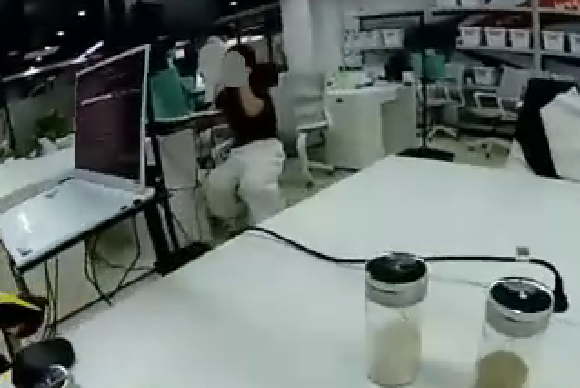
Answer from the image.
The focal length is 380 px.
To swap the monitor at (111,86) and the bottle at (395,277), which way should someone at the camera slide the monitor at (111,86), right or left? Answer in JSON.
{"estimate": "right"}
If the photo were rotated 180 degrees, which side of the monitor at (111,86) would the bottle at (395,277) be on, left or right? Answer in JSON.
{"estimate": "left"}
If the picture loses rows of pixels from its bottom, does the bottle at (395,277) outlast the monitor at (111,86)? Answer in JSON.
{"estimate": "no"}
